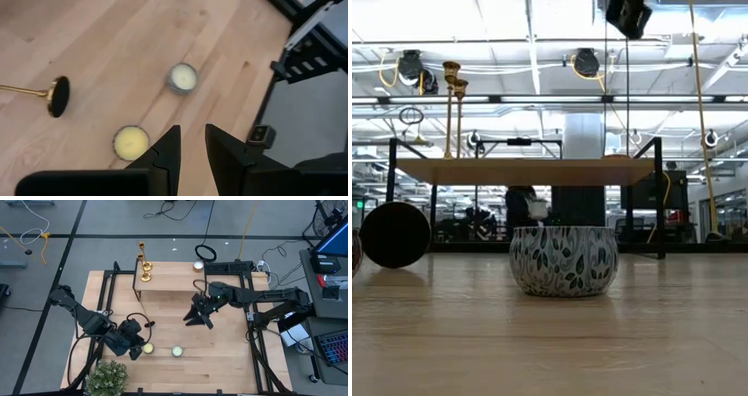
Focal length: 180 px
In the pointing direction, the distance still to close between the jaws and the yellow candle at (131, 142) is 16.0 cm.
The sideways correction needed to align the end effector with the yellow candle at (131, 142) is 8.6 cm to the left.
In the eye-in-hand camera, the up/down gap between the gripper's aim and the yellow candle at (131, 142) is 11.6 cm down.
